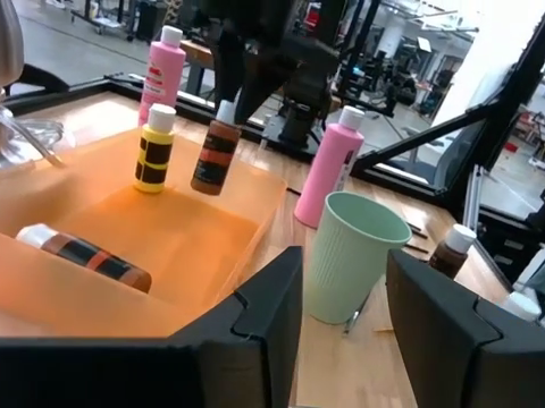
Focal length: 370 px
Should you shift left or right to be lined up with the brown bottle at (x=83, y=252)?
left

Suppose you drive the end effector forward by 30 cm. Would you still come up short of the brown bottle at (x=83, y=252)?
nope

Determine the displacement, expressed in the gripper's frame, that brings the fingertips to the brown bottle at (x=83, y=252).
left 18.6 cm, down 7.3 cm, forward 15.4 cm

